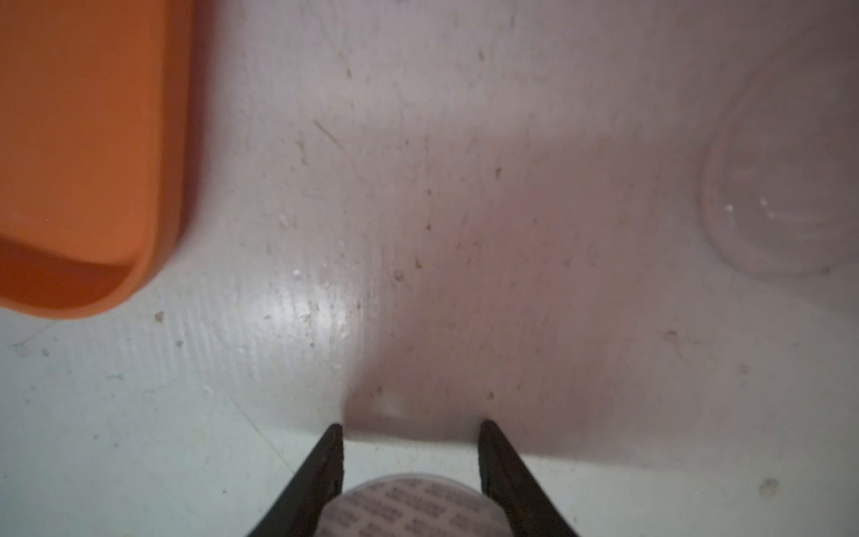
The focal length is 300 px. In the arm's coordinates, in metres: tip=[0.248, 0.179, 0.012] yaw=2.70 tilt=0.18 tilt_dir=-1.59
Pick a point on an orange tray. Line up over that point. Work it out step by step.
Orange tray: at (94, 58)
Where the gripper would land: (417, 432)
Error right in the picture ≈ -0.071 m
Error up in the picture ≈ 0.098 m
Picture right, in the arm's axes = (cos(yaw), sin(yaw)) = (cos(2.70), sin(2.70)) = (-0.904, 0.427)
Picture up, in the arm's axes = (-sin(yaw), cos(yaw)) = (-0.427, -0.904)
Move = error right · picture right + error up · picture up = -0.071 · (-0.904, 0.427) + 0.098 · (-0.427, -0.904) = (0.022, -0.119) m
New position = tip + move = (0.248, 0.179) + (0.022, -0.119) = (0.270, 0.060) m
Length of the move = √(0.022² + (-0.119)²) = 0.121 m
Lined up already (within 0.02 m)? 0.121 ≥ 0.02, so no
